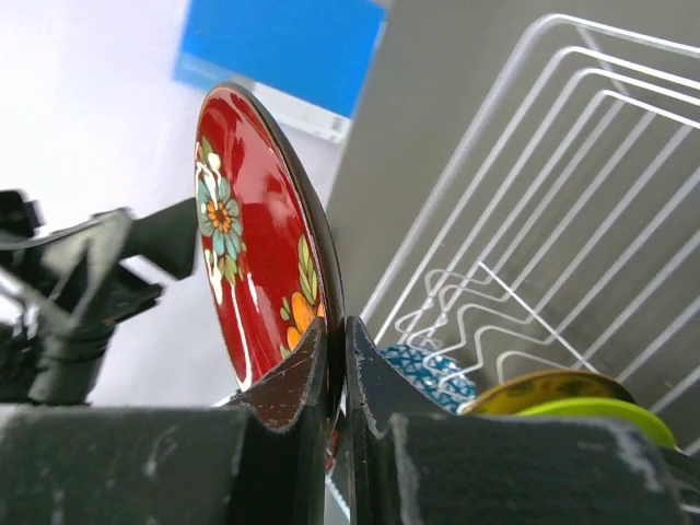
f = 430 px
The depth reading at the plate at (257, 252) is 20.9 centimeters.
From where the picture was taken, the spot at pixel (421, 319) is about 54.2 centimeters away.
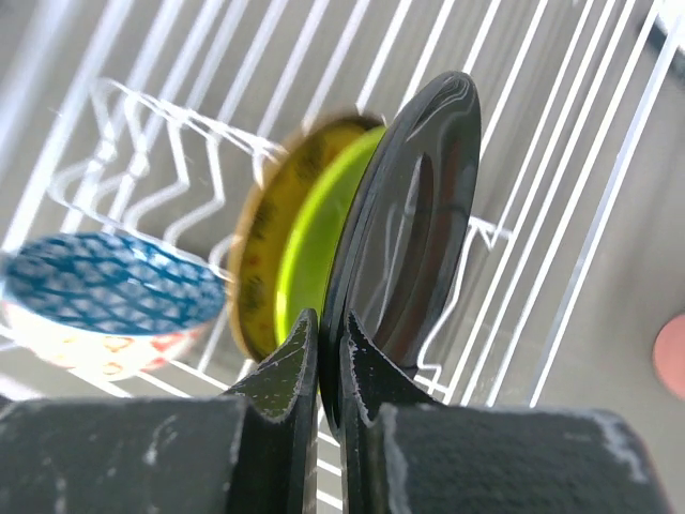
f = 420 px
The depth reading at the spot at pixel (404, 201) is 17.7 centimeters.
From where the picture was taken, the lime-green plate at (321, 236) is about 18.9 centimeters away.
